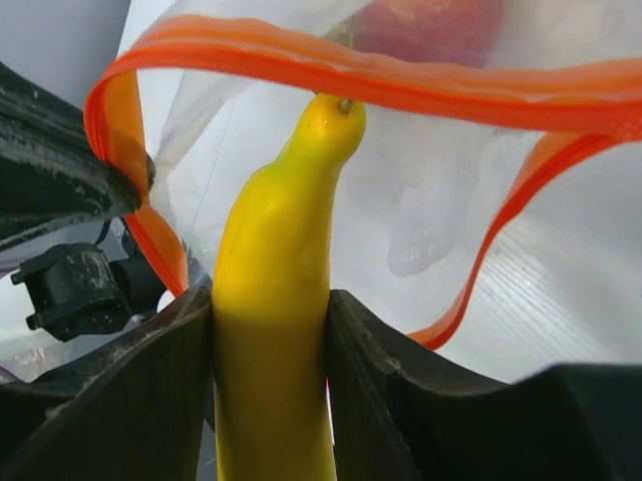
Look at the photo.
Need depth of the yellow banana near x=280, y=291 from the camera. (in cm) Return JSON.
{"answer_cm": 11.1}
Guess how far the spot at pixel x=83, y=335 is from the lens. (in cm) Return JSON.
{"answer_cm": 39.4}
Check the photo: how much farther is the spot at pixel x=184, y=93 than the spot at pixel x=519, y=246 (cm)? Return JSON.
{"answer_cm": 17.6}
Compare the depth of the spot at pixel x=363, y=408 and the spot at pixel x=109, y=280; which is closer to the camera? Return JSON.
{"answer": "spot at pixel x=363, y=408"}
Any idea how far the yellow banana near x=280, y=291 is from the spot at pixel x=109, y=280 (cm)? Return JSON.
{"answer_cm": 34.2}
